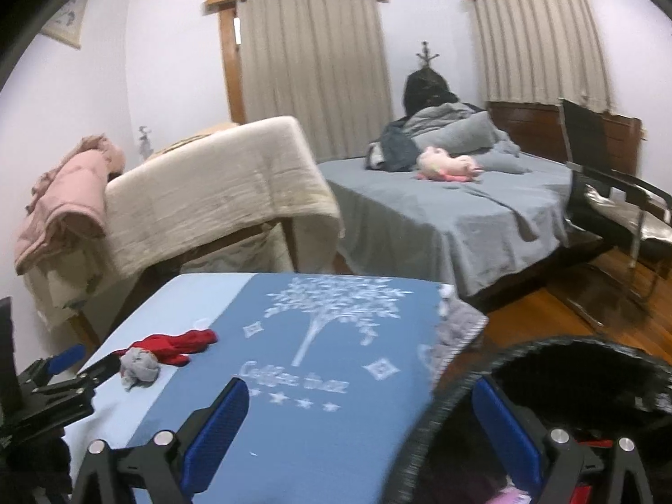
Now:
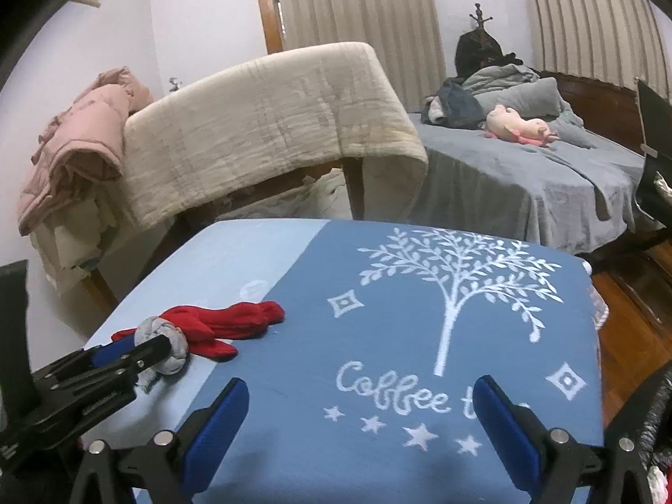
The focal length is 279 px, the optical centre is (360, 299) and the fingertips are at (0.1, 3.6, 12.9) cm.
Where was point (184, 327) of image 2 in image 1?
[157, 348]
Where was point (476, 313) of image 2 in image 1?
[331, 330]
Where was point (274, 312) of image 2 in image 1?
[211, 336]
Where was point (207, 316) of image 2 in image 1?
[171, 339]
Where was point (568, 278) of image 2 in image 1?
[417, 300]
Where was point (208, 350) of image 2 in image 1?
[172, 361]
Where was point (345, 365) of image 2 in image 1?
[246, 363]
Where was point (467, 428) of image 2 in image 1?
[306, 394]
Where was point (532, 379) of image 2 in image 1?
[354, 367]
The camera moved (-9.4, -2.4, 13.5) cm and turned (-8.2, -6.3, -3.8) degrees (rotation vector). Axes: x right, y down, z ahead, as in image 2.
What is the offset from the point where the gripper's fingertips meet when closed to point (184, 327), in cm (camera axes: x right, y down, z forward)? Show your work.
Same point in image 1: (157, 348)
Lens distortion: too large to triangulate
Depth by eye ≈ 21.4 cm
Right of the camera ≈ -15.8 cm
Down from the camera ≈ 2.5 cm
From the fingertips = (right, down, depth) - fingertips = (-15.8, 2.5, 21.4) - (0.1, 3.6, 12.9) = (-15.9, -1.1, 8.5) cm
Would the fingertips close on that exact spot? no
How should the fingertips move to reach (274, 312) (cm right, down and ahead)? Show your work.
Same point in image 1: (211, 336)
Lens distortion: too large to triangulate
Depth by eye ≈ 22.3 cm
Right of the camera ≈ -7.1 cm
Down from the camera ≈ 1.1 cm
From the fingertips = (right, down, depth) - fingertips = (-7.1, 1.1, 22.3) - (0.1, 3.6, 12.9) = (-7.2, -2.5, 9.4) cm
Would the fingertips close on that exact spot? no
